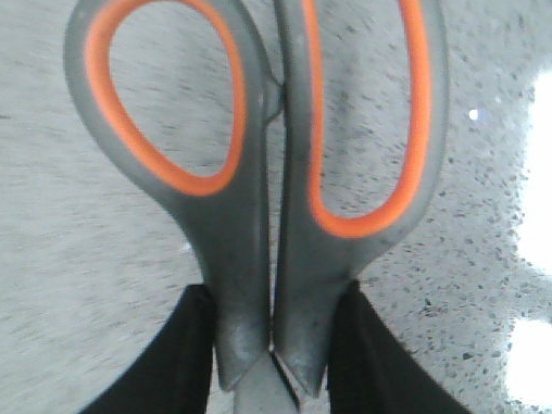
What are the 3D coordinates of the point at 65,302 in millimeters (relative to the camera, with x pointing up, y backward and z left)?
(-47, -270, 104)

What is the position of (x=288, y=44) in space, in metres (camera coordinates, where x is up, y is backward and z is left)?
(0.033, -0.107, -0.003)

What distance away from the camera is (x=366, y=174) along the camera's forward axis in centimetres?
22.5

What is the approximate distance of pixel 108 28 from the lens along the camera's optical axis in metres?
0.102

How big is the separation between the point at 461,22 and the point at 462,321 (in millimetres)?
120

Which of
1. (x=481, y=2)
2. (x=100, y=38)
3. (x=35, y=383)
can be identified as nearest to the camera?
(x=100, y=38)

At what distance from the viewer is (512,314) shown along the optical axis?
8.60 inches

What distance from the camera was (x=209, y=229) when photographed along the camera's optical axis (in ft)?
0.350

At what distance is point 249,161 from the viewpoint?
0.105 metres

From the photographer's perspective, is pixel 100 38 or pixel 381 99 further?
pixel 381 99

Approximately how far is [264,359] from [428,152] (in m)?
0.054

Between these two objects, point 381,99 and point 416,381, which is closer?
point 416,381

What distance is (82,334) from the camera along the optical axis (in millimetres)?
270

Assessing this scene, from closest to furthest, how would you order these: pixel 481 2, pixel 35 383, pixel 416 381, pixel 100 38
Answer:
pixel 416 381
pixel 100 38
pixel 481 2
pixel 35 383

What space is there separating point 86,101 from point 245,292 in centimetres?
4.9

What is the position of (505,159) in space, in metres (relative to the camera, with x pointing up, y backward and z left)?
(0.019, -0.212, -0.091)

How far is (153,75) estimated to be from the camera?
245 mm

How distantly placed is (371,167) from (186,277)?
9.9 centimetres

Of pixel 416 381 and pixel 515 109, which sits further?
pixel 515 109

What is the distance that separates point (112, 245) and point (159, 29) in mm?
104

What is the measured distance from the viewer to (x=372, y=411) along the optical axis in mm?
80

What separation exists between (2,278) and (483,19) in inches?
10.07

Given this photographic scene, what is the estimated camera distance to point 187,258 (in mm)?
250
